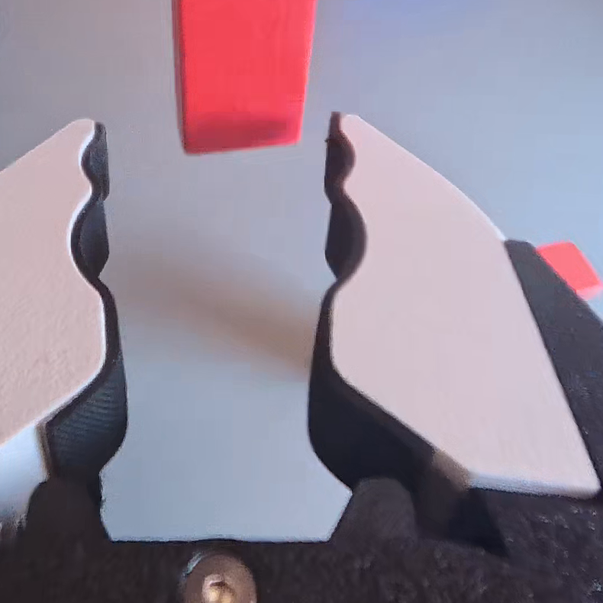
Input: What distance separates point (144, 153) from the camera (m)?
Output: Approximately 0.266 m.
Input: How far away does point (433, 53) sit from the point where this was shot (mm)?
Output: Roughly 334 mm from the viewpoint.
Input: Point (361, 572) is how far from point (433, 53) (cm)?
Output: Estimated: 32.7 cm.
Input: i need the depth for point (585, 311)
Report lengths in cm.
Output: Somewhere near 8.8 cm.
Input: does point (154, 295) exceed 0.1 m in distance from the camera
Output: Yep
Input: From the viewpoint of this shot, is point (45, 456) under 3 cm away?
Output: Nope
